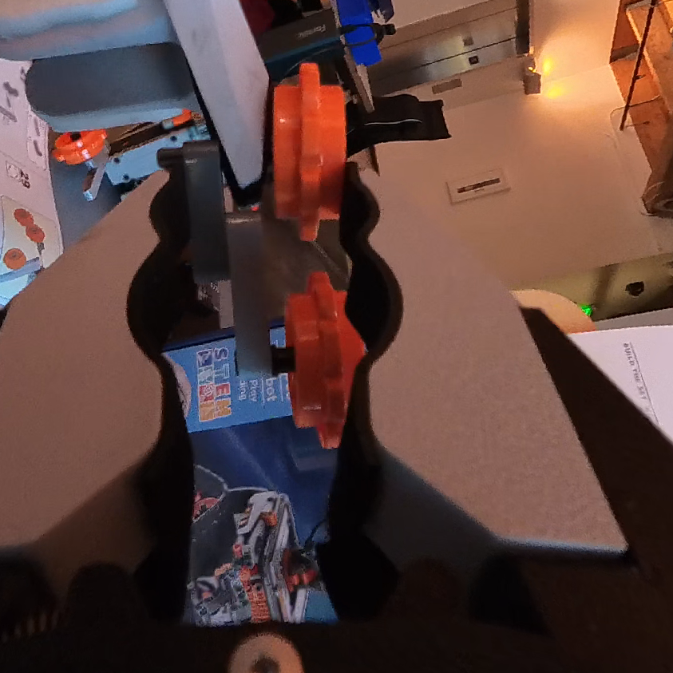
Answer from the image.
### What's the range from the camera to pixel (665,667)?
6.3 cm

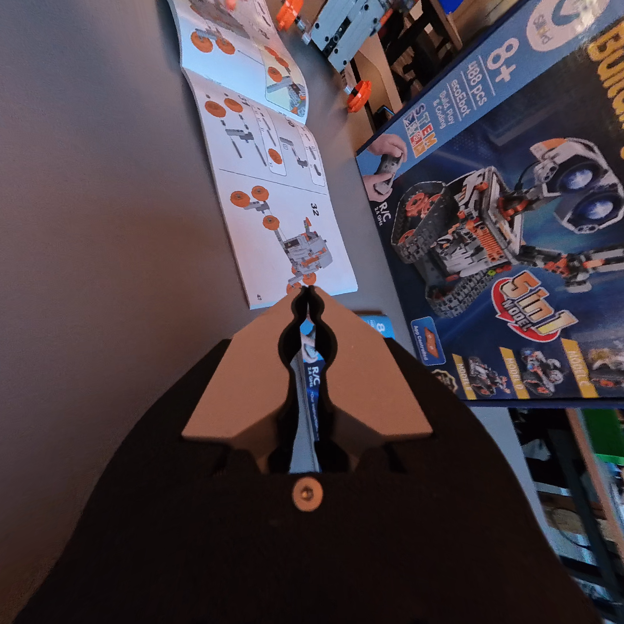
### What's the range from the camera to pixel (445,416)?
6.9 cm

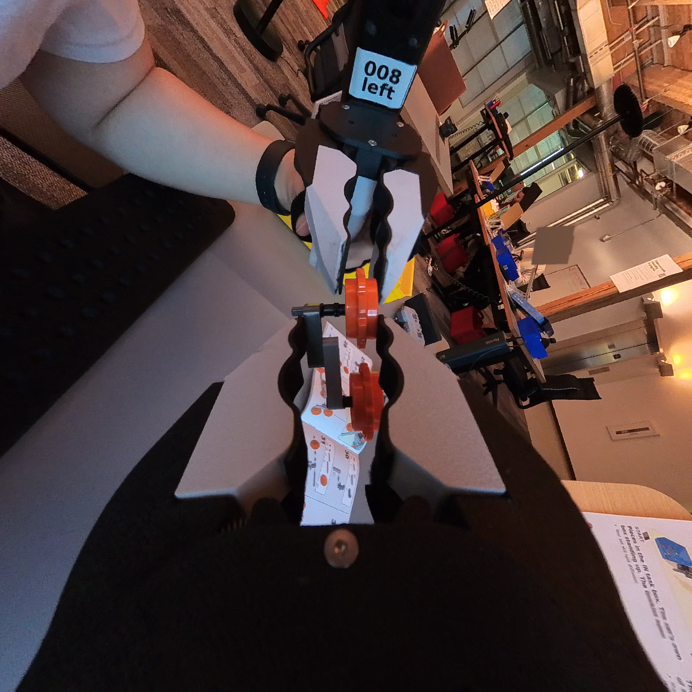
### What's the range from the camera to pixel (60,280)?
23.0 cm

